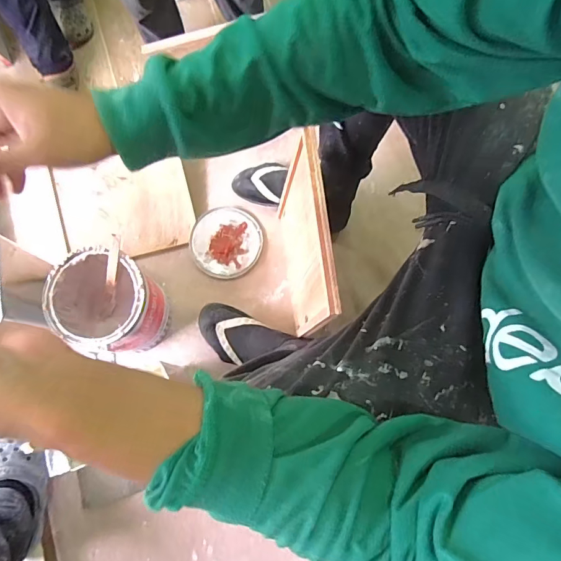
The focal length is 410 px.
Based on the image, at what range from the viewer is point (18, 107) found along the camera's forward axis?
0.282 meters

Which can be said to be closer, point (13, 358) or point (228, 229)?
point (13, 358)

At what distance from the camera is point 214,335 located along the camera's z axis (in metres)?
0.788

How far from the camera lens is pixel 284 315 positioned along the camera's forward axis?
84.5 centimetres

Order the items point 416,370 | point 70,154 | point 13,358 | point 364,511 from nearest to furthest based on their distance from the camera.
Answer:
point 13,358 < point 364,511 < point 70,154 < point 416,370

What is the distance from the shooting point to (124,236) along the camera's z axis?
0.831 meters

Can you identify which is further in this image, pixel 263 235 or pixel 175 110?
pixel 263 235

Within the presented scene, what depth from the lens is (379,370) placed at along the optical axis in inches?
14.67

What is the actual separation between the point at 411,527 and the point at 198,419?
148 mm

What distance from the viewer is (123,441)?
0.725 feet

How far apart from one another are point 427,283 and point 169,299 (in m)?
0.547

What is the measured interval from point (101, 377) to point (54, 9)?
4.669 feet

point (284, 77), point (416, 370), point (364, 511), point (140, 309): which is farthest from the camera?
point (140, 309)

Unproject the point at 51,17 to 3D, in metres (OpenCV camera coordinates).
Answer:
(-0.685, -0.787, 1.198)

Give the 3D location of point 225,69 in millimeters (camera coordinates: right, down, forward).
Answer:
(-43, -162, 313)

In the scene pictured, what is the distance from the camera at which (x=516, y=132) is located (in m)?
0.480

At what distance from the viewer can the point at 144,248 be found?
840 mm

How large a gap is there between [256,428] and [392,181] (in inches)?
31.33

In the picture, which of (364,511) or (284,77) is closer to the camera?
(364,511)

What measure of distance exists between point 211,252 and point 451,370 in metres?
0.575

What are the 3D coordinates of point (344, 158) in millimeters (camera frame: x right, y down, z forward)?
(111, -213, 719)

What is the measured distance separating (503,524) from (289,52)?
1.141 ft

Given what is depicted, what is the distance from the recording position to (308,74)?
0.345 meters
